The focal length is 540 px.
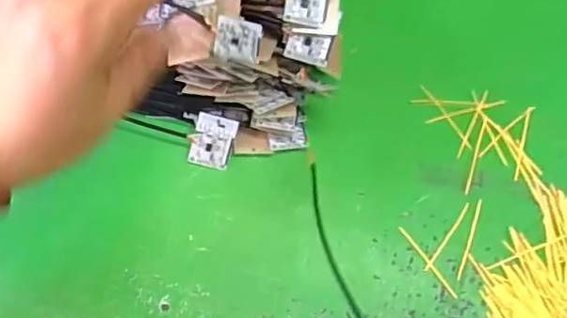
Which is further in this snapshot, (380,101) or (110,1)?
(380,101)

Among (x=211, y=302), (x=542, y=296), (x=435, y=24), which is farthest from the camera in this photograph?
(x=435, y=24)

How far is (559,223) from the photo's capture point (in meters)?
0.375

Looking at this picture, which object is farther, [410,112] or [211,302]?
[410,112]

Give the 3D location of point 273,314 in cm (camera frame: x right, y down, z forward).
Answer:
(-0.7, 9.4, 32.1)

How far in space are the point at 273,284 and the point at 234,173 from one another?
7.5 centimetres

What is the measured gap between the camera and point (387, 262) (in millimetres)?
345

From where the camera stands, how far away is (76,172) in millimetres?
314

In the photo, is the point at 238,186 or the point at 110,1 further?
the point at 238,186

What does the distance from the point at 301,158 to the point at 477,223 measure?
0.377 ft

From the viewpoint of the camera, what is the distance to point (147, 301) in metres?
0.309

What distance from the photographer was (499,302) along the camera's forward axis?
0.350m

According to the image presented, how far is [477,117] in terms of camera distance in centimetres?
39.1

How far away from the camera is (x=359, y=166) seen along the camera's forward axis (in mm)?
363

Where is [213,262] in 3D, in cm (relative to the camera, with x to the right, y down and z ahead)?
(-4.4, 6.4, 32.4)

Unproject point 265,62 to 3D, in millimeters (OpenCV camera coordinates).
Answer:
(-14, -56, 329)

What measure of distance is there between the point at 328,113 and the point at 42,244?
0.201 m

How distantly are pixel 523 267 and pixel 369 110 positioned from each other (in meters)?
0.133

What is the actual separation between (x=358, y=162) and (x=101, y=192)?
0.165 meters

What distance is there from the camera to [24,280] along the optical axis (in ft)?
0.966

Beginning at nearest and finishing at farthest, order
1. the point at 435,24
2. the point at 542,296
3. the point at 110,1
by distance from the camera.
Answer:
the point at 110,1 < the point at 542,296 < the point at 435,24

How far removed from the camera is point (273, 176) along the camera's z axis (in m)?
0.350

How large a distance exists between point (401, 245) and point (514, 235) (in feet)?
0.227
